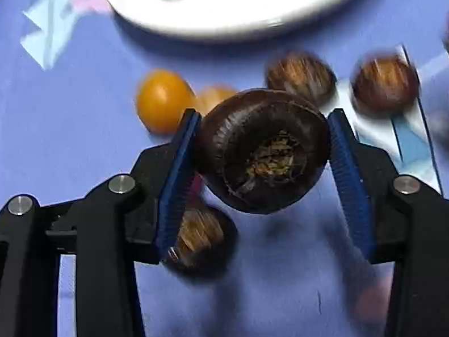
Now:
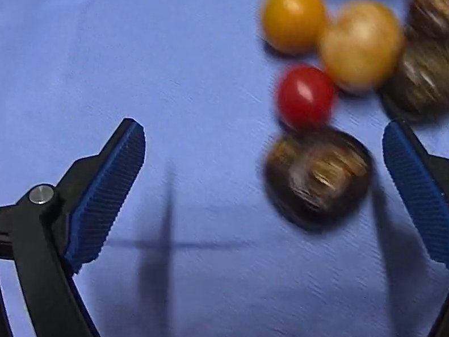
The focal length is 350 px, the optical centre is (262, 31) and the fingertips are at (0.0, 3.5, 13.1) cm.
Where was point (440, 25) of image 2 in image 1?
[292, 96]
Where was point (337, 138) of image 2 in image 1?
[198, 210]
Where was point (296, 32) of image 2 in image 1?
[164, 117]
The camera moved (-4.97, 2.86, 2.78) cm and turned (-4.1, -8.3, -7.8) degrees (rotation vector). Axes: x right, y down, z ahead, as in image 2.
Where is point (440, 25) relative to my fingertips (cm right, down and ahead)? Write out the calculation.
In image 1: (292, 96)
Lens distortion: too large to triangulate
Depth by eye ≈ 16.0 cm
Right of the camera ≈ 9.0 cm
Down from the camera ≈ -0.3 cm
Offset = (right, down, depth) - fingertips = (9.0, -0.3, 16.0) - (0.0, 3.5, 13.1) = (9.0, -3.8, 2.9) cm
Between the fingers? no
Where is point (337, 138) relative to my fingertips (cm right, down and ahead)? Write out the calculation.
In image 1: (198, 210)
Lens distortion: too large to triangulate
Depth by eye ≈ 13.2 cm
Right of the camera ≈ 3.0 cm
Down from the camera ≈ 4.2 cm
Offset = (right, down, depth) - fingertips = (3.0, 4.2, 13.2) - (0.0, 3.5, 13.1) = (3.0, 0.7, 0.1) cm
Between the fingers? maybe
